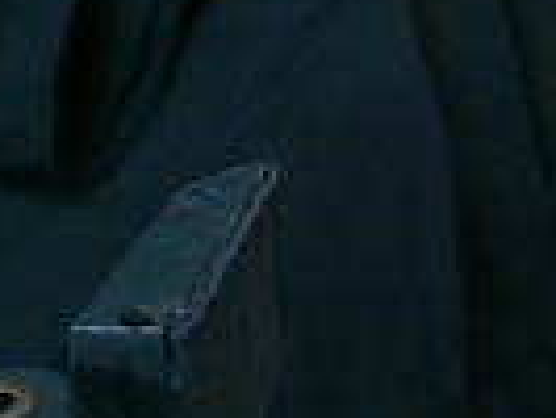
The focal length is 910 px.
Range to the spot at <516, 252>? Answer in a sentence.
The distance between the lens and the spot at <516, 252> is 6.6 inches.
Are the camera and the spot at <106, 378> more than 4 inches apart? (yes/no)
no
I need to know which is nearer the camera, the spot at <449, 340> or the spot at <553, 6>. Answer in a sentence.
Of the spot at <449, 340> and the spot at <553, 6>, nearest the camera position is the spot at <449, 340>.
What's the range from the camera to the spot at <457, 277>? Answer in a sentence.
Looking through the camera, the spot at <457, 277> is about 6.4 inches away.
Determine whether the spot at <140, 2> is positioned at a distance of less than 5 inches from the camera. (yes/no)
no
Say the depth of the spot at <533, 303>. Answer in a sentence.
The range from the camera to the spot at <533, 303> is 6.4 inches.
